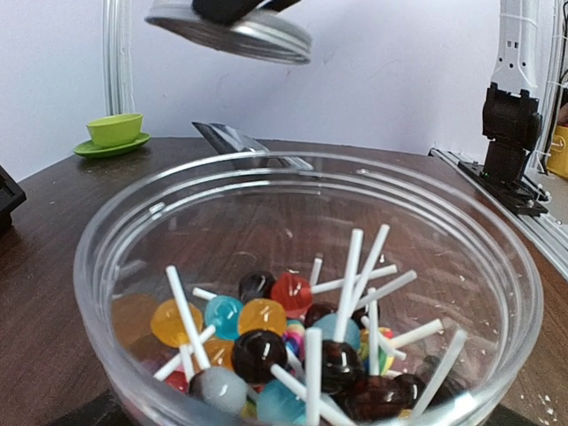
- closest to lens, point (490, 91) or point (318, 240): point (318, 240)
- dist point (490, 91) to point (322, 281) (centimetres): 36.7
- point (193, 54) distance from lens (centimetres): 55.2
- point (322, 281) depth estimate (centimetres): 18.9
